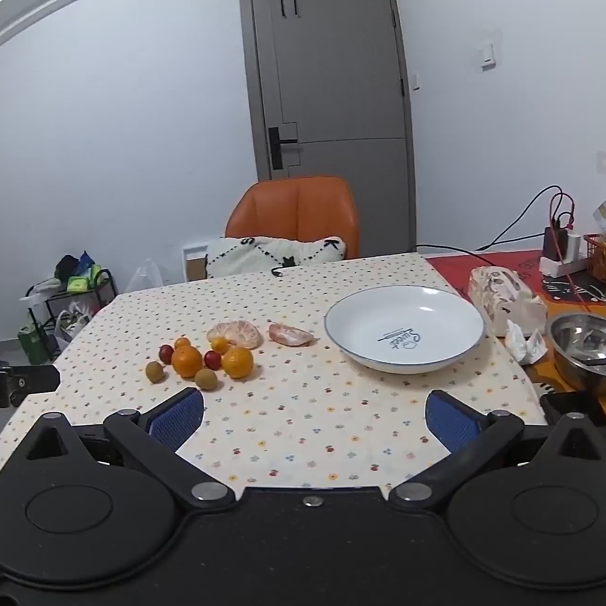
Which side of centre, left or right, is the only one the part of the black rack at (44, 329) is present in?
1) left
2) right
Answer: 1
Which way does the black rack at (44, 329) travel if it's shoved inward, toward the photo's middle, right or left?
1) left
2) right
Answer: 2
